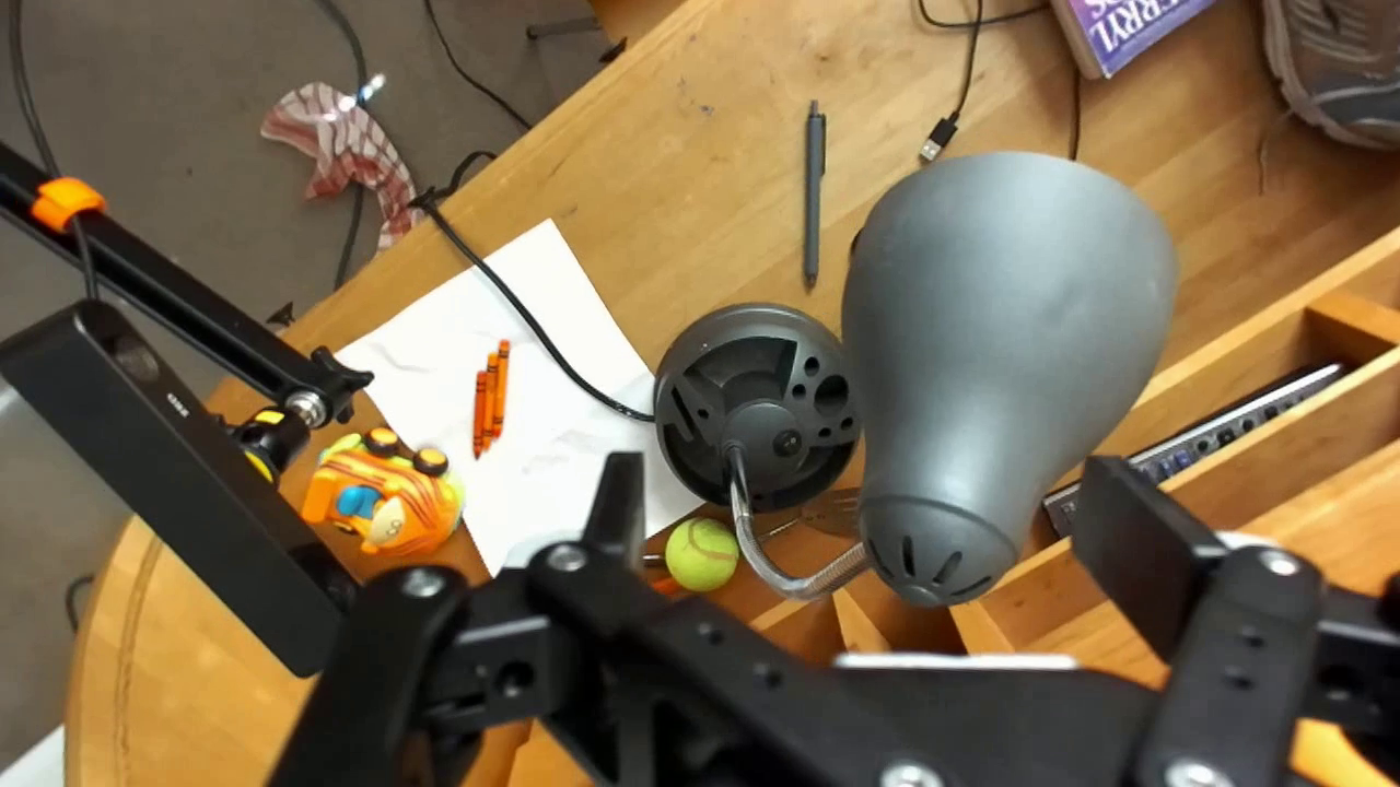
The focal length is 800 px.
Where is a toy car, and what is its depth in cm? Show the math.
Pixel: (386, 495)
Opposite edges: (318, 464), (455, 525)
Span in pixels = √((455 - 318)² + (525 - 464)²) = 150 px
True span ≈ 11.9 cm
Distance from the camera = focal length × true span / span in pixels = 800 × 11.9 / 150 = 63.5 cm
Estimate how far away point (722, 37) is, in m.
0.57
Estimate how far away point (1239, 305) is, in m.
0.65
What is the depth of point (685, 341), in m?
0.62
